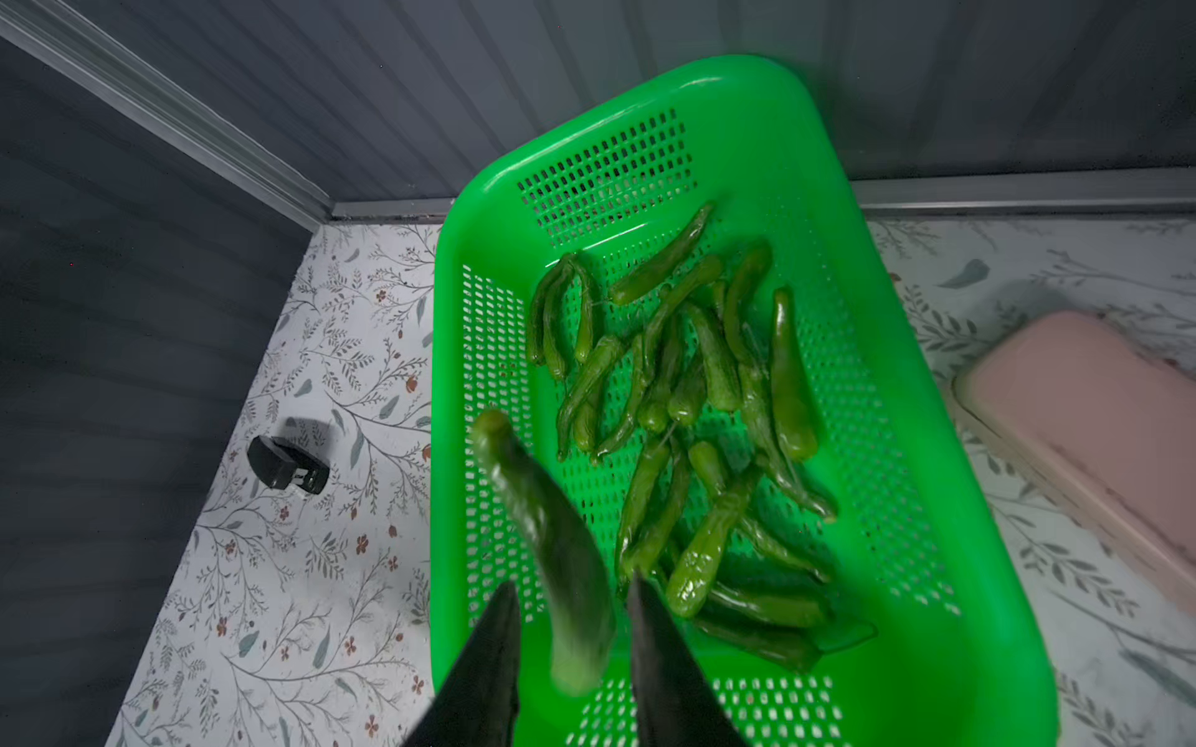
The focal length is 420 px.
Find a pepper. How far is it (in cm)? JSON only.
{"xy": [658, 268], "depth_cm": 33.0}
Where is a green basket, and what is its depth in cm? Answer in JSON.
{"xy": [716, 133], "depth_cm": 29.5}
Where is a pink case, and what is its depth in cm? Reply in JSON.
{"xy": [1073, 406], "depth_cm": 20.4}
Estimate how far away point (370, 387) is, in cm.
45.4
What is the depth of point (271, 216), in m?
0.570
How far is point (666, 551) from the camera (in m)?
0.275
